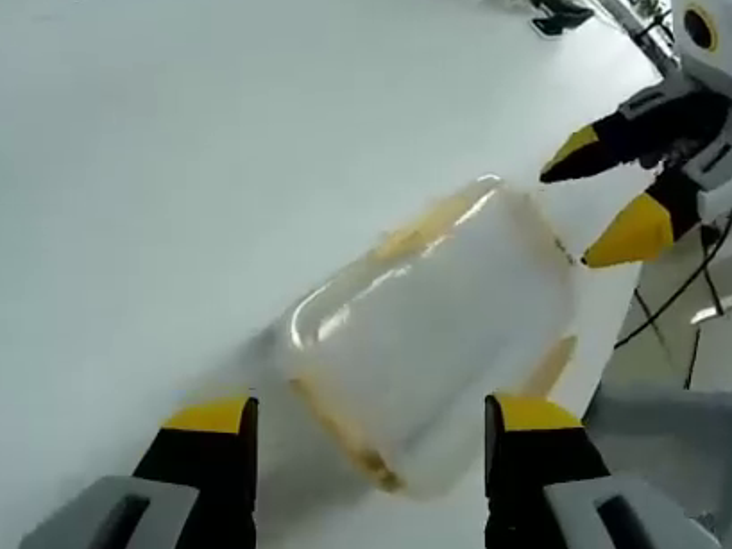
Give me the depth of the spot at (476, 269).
approx. 28.0 centimeters
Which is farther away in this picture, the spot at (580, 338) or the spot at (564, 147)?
the spot at (580, 338)
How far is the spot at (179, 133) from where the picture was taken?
approx. 22.2 centimeters
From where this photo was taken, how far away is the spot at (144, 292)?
approx. 18.7 centimeters
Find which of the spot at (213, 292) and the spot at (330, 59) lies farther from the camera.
the spot at (330, 59)
